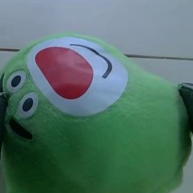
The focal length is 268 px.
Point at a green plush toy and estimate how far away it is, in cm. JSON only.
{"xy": [90, 130], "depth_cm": 8.4}
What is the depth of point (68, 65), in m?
0.096
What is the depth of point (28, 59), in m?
0.107
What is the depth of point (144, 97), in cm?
9.3
